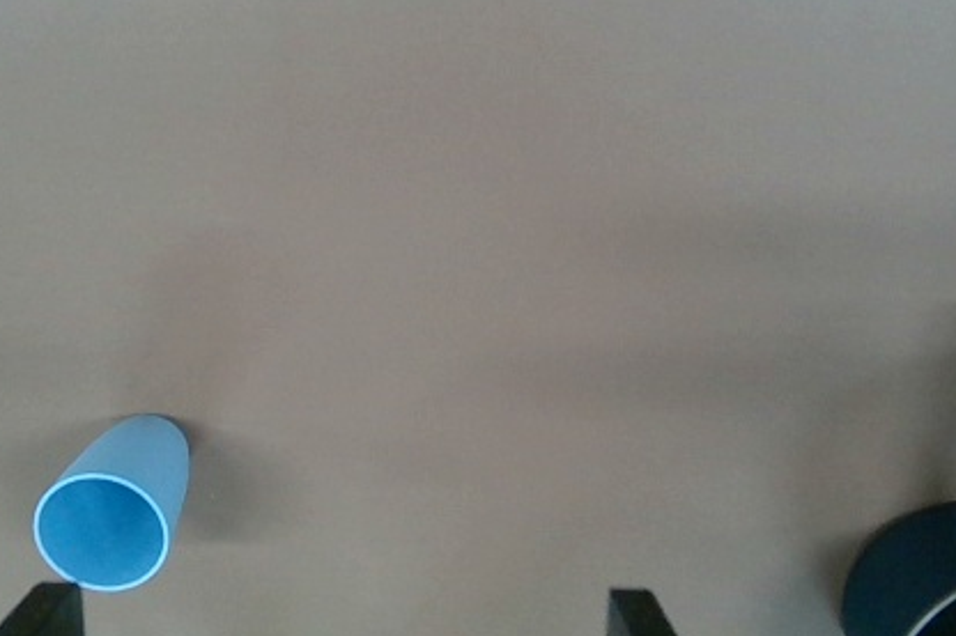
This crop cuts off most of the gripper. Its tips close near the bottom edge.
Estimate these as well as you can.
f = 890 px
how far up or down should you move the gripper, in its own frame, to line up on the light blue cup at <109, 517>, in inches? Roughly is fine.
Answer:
down by 5
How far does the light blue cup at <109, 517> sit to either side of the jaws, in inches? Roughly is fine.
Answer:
left by 7
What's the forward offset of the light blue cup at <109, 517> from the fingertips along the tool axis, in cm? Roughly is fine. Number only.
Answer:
39
